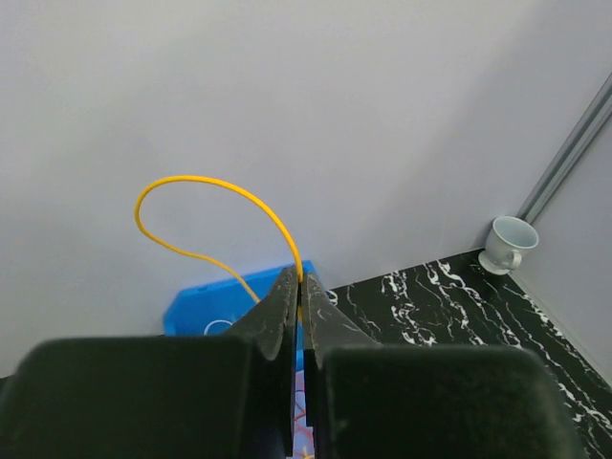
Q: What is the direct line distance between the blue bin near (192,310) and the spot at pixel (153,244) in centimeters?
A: ~14.5cm
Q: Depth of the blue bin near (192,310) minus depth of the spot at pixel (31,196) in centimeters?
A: ~20.2cm
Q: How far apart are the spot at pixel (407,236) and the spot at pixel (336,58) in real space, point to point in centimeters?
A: ~37.6cm
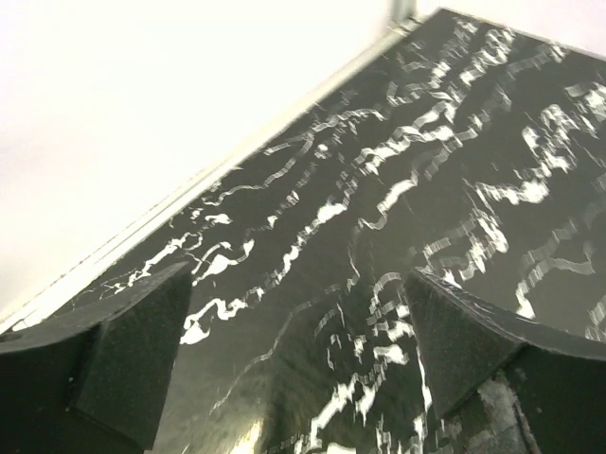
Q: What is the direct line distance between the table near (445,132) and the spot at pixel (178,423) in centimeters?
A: ~36.4cm
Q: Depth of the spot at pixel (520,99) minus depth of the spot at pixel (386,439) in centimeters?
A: ~18.3cm
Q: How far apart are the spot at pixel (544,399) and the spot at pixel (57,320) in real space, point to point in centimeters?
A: ~10.6cm
